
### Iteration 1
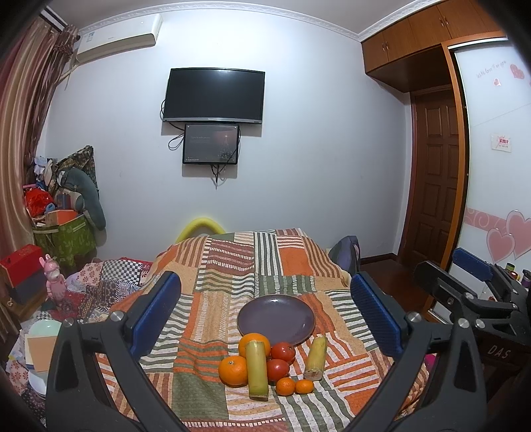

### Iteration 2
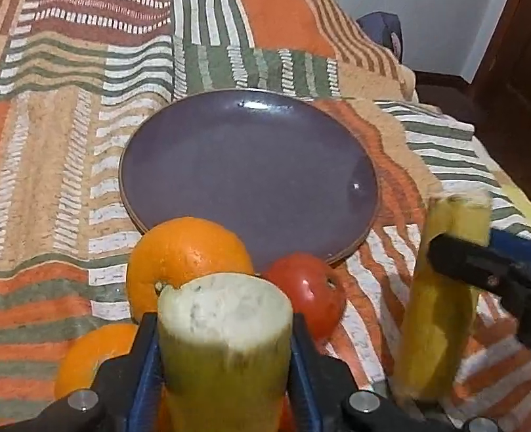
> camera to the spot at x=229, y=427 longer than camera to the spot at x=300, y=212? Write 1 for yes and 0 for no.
0
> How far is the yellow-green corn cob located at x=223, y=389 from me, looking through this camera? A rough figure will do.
9 cm
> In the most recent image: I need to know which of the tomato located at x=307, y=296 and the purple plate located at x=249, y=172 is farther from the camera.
The purple plate
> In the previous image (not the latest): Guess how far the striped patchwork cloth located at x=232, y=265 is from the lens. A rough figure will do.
71 cm
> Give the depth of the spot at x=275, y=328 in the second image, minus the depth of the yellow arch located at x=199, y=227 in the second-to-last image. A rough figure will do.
-140 cm
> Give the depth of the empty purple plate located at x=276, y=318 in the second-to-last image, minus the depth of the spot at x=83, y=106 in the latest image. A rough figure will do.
16 cm
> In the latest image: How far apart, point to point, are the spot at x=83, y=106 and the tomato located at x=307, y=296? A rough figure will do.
26 cm
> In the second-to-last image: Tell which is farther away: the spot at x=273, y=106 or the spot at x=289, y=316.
The spot at x=273, y=106
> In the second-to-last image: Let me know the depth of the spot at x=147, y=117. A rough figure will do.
123 cm
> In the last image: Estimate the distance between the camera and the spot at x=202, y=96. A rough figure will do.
35 cm
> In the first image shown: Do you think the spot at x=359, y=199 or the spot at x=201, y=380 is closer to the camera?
The spot at x=201, y=380
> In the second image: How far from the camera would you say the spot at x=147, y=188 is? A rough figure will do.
28 cm
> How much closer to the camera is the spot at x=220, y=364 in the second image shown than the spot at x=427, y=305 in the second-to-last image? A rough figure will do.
95 cm
